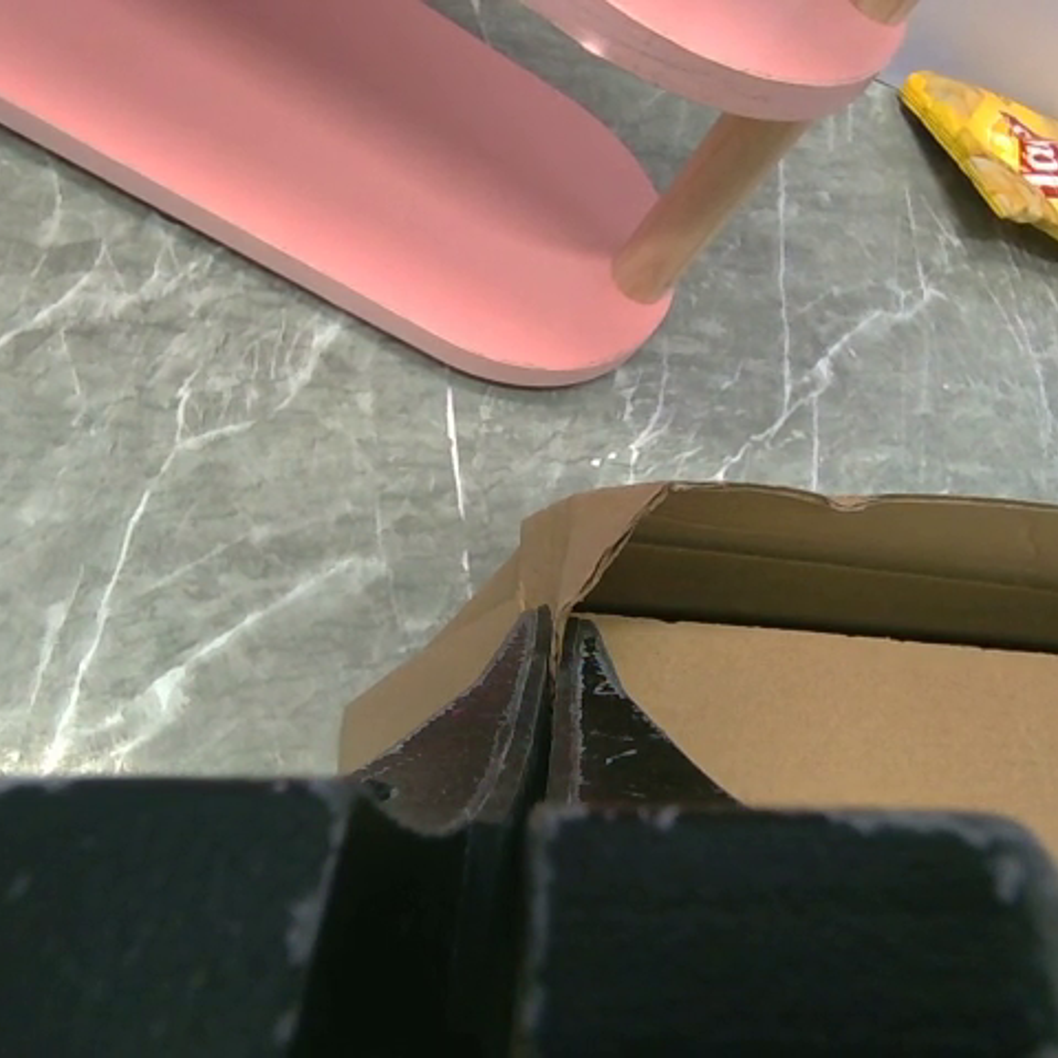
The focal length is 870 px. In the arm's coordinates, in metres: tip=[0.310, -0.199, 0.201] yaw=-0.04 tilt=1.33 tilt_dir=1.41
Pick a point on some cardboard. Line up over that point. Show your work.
Cardboard: at (1048, 666)
Where the gripper would land: (339, 782)
Offset right in the image ≈ 0.132 m
Offset up in the image ≈ 0.013 m
Image right, in the arm's axes = (cos(yaw), sin(yaw)) = (cos(-0.04), sin(-0.04)) = (0.999, -0.040)
Image up, in the arm's axes = (-sin(yaw), cos(yaw)) = (0.040, 0.999)
Move = offset right × image right + offset up × image up = 0.132 × (0.999, -0.040) + 0.013 × (0.040, 0.999) = (0.132, 0.008) m
Target = tip + move = (0.310, -0.199) + (0.132, 0.008) = (0.442, -0.191) m
Distance to move = √(0.132² + 0.008²) = 0.132 m
Lined up before the move (within 0.02 m)? 0.132 ≥ 0.02, so no
